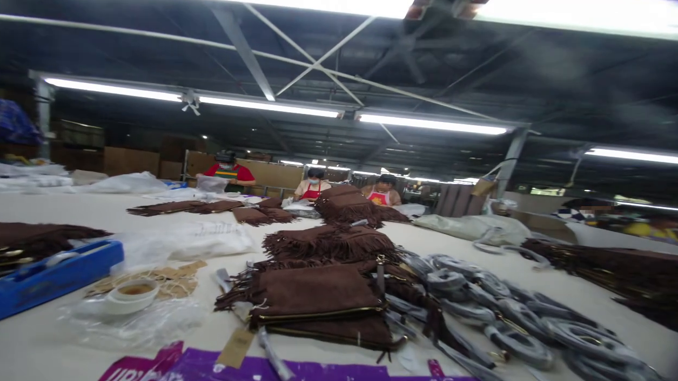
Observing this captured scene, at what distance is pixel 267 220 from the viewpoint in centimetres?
97.7

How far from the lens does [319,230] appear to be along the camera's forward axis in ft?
2.544

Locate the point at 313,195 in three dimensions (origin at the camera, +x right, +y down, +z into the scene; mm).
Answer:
(-325, 82, 2075)

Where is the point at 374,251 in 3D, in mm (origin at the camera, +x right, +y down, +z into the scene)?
(130, 306, 676)

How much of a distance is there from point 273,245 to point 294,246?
108 mm

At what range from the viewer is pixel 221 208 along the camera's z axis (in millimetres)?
1049

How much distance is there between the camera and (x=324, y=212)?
1.214 metres

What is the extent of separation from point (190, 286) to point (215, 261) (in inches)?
4.84

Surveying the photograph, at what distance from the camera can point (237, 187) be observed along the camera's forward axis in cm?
196.0

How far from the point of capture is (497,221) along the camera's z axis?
5.074 ft

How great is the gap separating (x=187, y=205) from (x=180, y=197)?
11.07 inches

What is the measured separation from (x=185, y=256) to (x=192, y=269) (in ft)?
0.224

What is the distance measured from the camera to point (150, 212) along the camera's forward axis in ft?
2.632

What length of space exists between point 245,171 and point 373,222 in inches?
65.92

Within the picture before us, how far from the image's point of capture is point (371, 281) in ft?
1.663

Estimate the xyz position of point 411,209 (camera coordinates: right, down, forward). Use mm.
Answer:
(716, 250, 1856)

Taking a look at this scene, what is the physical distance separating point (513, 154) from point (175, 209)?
2525 millimetres

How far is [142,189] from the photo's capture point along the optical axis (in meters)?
1.152
